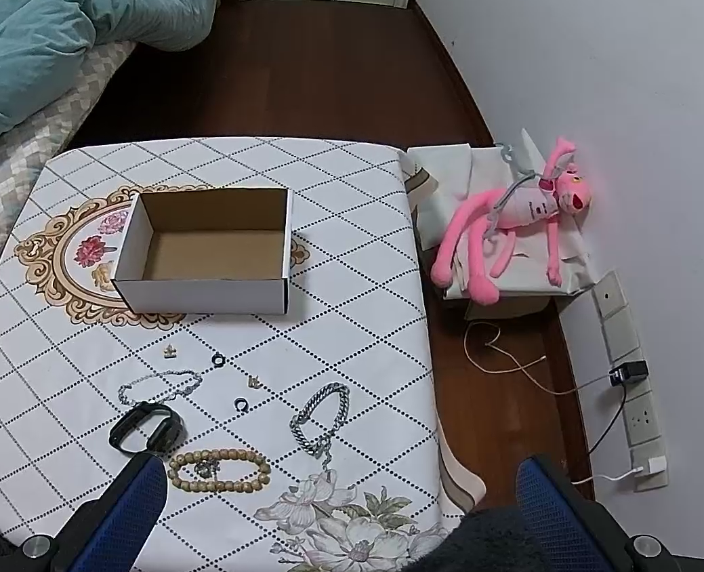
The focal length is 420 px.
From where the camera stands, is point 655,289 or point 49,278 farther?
point 655,289

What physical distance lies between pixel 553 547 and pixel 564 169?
0.92 m

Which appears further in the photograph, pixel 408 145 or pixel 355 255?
pixel 408 145

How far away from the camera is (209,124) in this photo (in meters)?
1.26

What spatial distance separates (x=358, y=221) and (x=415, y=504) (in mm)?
339

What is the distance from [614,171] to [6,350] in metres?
1.06

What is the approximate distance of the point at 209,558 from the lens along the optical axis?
1.005 feet

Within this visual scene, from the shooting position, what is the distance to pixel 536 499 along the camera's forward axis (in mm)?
90

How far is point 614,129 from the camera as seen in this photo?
0.70 meters

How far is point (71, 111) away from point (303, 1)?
1.83 metres

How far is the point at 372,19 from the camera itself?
187.0cm

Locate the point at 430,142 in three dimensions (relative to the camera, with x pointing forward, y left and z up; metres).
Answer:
(1.347, -0.265, 0.490)

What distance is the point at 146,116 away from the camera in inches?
49.72

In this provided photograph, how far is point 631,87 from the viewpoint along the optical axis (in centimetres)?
62.9

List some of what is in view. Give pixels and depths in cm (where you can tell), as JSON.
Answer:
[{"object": "thin silver chain bracelet", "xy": [159, 385]}, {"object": "black band", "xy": [146, 425]}, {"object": "wooden bead bracelet", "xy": [218, 471]}, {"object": "empty open cardboard box", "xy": [210, 253], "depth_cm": 47.4}, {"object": "chunky silver chain", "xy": [322, 419]}, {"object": "patterned table", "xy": [345, 351], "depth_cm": 43.5}]

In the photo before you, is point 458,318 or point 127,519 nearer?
point 127,519

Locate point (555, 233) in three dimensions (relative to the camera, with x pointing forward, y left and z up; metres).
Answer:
(0.854, -0.454, 0.127)

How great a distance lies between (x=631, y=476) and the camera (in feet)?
2.04
